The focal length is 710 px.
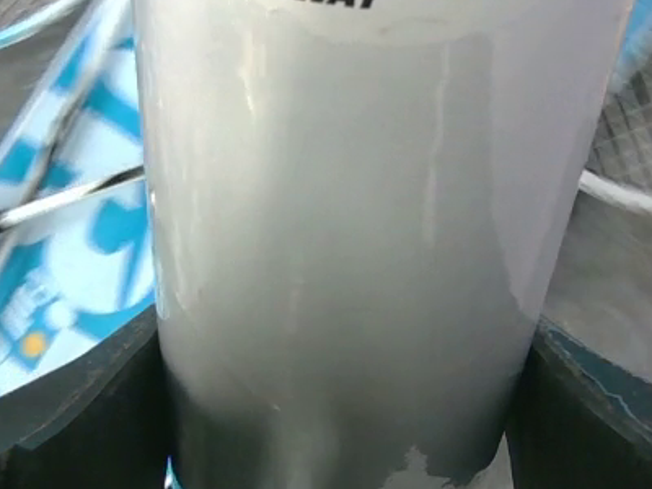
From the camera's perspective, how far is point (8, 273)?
336mm

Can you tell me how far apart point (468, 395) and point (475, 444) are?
1.3 cm

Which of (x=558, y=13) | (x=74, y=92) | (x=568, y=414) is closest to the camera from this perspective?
(x=558, y=13)

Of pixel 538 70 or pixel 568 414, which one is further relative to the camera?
pixel 568 414

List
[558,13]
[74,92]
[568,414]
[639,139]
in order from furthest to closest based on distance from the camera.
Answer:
[74,92] > [639,139] > [568,414] > [558,13]

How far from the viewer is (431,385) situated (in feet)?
0.315

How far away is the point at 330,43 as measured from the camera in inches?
2.79

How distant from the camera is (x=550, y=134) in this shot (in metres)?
0.083

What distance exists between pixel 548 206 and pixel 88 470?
0.068 m

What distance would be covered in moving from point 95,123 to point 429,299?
0.932 feet

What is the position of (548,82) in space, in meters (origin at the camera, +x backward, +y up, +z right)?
(-0.078, 0.018, 0.025)

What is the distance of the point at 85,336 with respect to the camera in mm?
331

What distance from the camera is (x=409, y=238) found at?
0.082 meters

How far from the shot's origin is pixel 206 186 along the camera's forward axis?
85 millimetres

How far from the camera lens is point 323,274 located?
3.33 inches

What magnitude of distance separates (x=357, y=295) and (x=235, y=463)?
0.037 metres

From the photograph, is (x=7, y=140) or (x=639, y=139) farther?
(x=7, y=140)

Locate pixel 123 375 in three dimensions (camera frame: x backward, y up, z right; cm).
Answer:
(-10.5, -1.9, -3.0)

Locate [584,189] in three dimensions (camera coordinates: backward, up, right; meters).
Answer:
(-0.294, 0.023, 0.109)

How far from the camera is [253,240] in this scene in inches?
3.33

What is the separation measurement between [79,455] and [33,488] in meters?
0.013

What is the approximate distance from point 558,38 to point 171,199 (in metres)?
0.050
